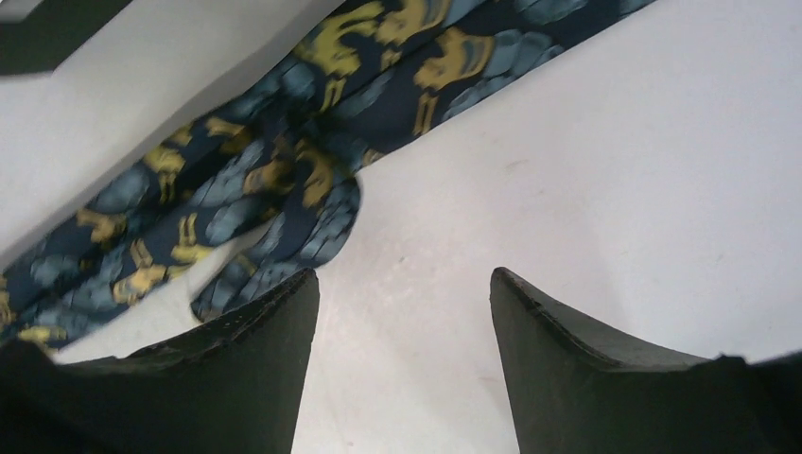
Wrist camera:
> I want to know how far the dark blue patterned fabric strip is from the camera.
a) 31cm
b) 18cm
b)
